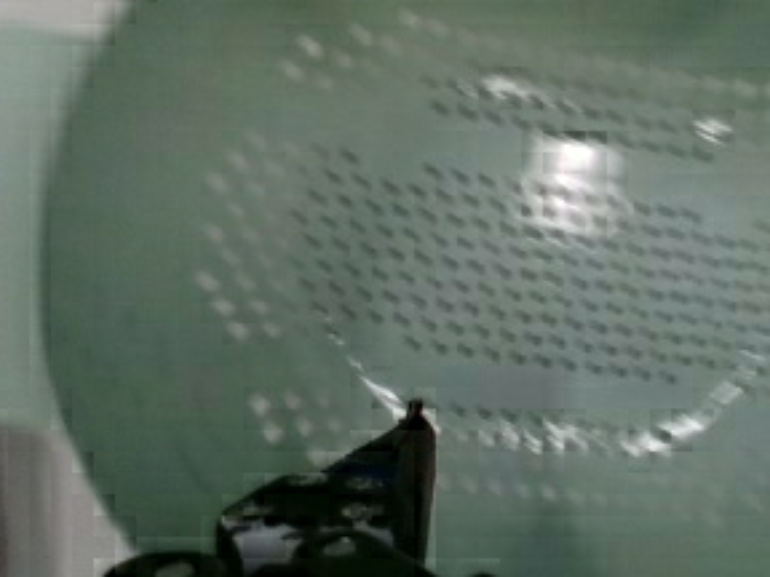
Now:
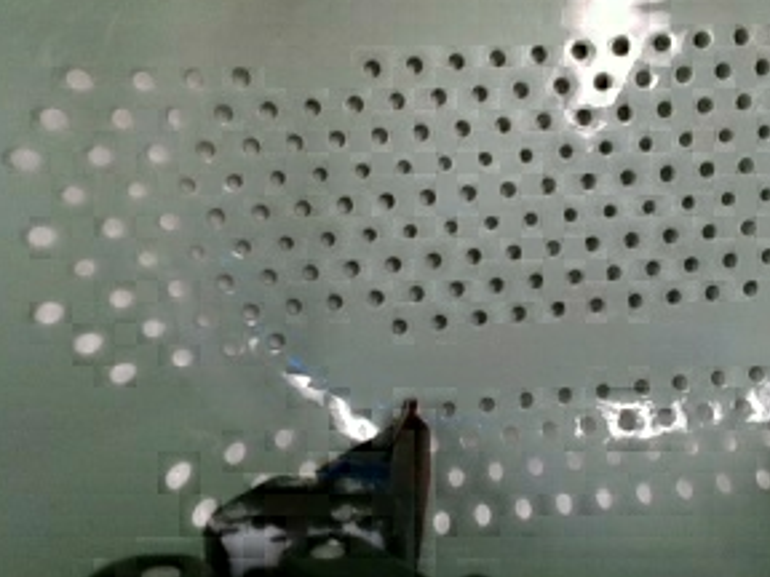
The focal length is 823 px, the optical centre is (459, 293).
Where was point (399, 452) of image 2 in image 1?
on the gripper
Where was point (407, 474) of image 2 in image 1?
on the gripper
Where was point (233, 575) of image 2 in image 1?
on the gripper
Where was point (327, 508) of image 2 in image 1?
on the gripper
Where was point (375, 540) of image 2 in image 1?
on the gripper
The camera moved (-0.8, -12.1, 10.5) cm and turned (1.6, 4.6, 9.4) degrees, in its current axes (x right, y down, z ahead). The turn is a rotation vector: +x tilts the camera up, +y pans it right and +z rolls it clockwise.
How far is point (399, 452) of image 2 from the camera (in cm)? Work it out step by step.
Same point in image 1: it moves with the camera, so can't triangulate
Depth by eye ≈ 13.8 cm
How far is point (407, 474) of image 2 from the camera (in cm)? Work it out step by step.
Same point in image 1: it moves with the camera, so can't triangulate
Depth by eye ≈ 13.3 cm
